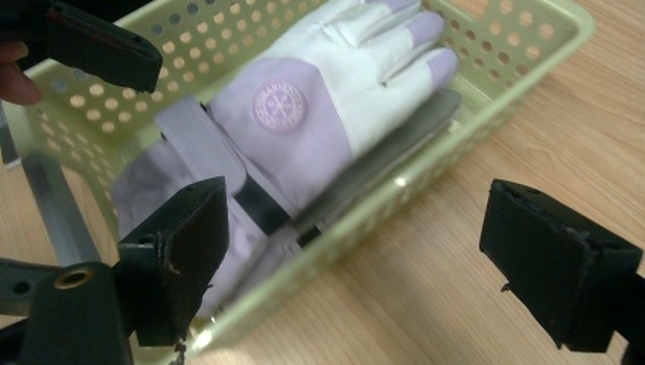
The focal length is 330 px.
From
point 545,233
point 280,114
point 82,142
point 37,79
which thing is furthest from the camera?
point 82,142

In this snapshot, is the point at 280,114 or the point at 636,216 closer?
the point at 280,114

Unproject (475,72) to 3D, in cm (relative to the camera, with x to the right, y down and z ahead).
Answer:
(12.0, -8.6, 25.7)

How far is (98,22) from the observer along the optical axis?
13.3 cm

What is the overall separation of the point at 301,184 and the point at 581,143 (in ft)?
0.690

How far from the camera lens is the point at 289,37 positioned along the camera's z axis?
21.3 cm

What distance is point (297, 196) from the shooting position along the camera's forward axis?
0.597 ft

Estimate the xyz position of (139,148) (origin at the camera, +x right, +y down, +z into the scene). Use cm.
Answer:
(-15.3, -2.8, 27.6)

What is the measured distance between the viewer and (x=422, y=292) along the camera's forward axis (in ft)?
0.684

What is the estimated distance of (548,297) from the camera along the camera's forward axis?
7.3cm

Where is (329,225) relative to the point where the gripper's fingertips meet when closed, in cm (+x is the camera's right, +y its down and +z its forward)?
(-0.4, 2.1, 9.8)

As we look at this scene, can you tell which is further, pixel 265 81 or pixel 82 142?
pixel 82 142

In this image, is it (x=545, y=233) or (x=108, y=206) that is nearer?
(x=545, y=233)

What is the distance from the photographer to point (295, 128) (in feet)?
0.625

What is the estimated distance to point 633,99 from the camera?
25.0cm

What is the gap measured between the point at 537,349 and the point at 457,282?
0.180 feet

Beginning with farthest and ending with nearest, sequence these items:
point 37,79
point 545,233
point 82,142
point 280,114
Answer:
1. point 82,142
2. point 37,79
3. point 280,114
4. point 545,233

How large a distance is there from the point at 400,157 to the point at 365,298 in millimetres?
94

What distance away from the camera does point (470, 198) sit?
0.756ft

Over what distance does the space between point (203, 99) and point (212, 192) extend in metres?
0.240

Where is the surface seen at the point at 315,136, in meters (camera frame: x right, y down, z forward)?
(-0.004, -0.026, 0.190)

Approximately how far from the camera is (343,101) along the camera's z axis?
19.3 centimetres

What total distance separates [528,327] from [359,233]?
11.4cm

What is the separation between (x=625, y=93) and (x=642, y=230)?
11.1 cm

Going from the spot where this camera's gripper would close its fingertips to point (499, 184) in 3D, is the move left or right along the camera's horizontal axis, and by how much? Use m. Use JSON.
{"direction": "right", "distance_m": 0.039}

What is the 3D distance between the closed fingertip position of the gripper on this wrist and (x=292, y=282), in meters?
0.069

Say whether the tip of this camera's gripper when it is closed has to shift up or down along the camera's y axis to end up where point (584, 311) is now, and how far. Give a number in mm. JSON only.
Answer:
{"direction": "down", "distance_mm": 19}
